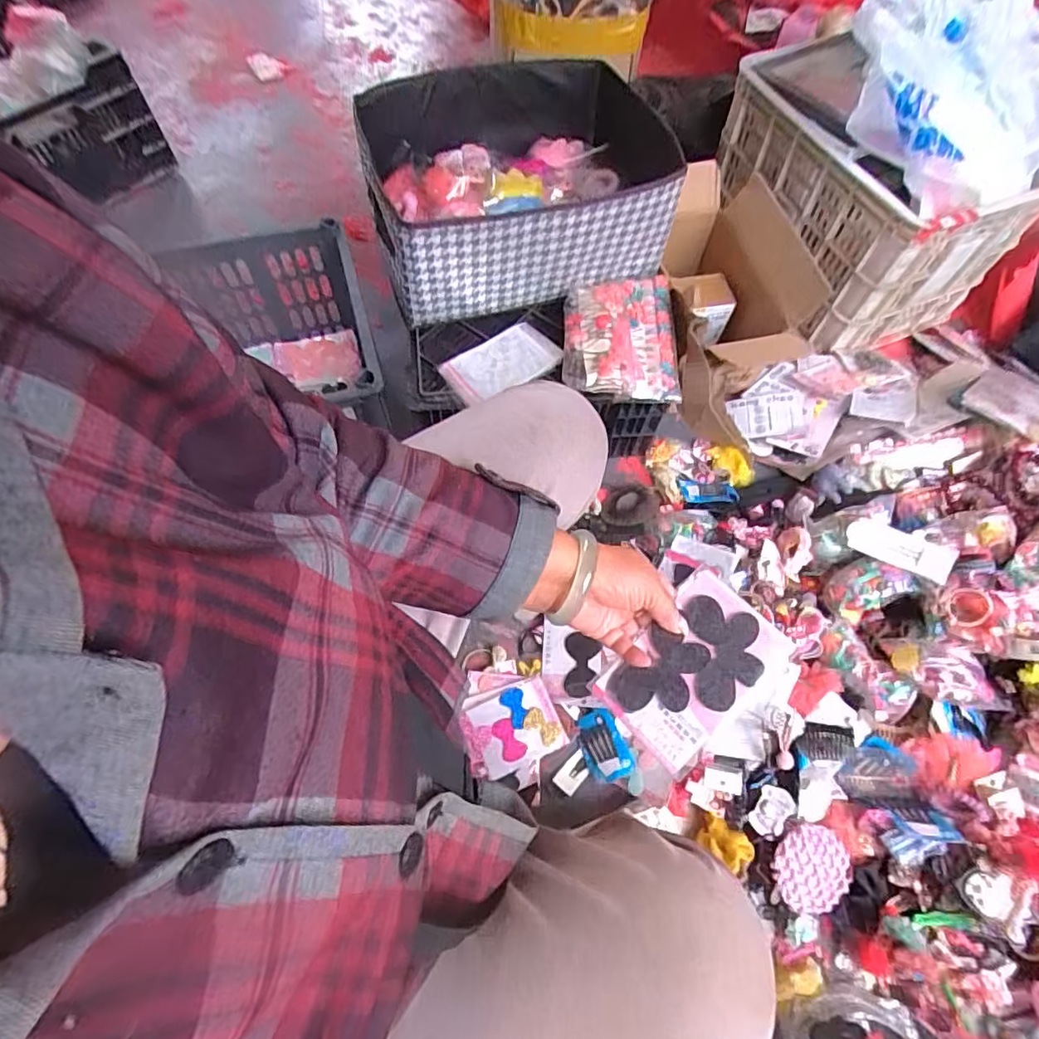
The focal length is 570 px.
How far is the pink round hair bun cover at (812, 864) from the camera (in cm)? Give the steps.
Edge pixels: (813, 823), (813, 917)
Real size: about 11.2 cm
Size in pixels = 917 - 823 = 94 px
Depth = focal length * real size / size in pixels = 570 * 11.2 / 94 = 67.9 cm
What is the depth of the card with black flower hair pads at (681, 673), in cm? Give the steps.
Edge pixels: (763, 617), (640, 746)
Real size: about 14.3 cm
Size in pixels = sqrt((763 - 640)^2 + (746 - 617)^2) = 178 px
Depth = focal length * real size / size in pixels = 570 * 14.3 / 178 = 45.8 cm
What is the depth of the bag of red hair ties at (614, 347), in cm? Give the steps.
Edge pixels: (625, 280), (625, 400)
Real size: about 17.6 cm
Size in pixels = 400 - 280 = 120 px
Depth = focal length * real size / size in pixels = 570 * 17.6 / 120 = 83.6 cm
